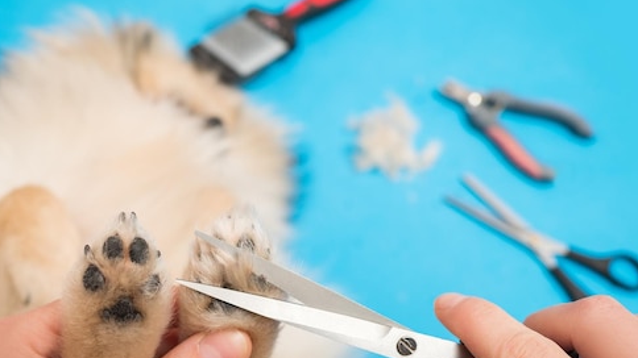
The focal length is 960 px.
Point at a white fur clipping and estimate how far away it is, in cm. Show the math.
Pixel: (392, 141)
Edge pixels: (351, 119), (433, 163)
Size in the image = √((433 - 351)² + (163 - 119)²) = 93 px
Actual size ≈ 5.8 cm
Depth = focal length × actual size / size in the image = 960 × 5.8 / 93 = 59.9 cm
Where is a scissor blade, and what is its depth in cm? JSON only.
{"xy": [347, 329], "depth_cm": 33.8}
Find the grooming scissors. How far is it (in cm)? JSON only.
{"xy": [373, 340], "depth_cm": 34.1}
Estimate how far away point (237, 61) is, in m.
0.617
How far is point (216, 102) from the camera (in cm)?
60.7
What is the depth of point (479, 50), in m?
0.643
